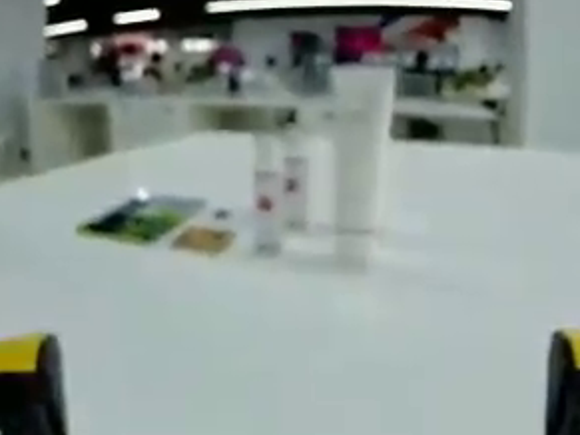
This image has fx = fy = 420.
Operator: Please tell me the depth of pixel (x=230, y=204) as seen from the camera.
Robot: about 0.60 m
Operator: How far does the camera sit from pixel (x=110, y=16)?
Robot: about 4.85 m
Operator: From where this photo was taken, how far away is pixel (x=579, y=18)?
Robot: about 2.05 m
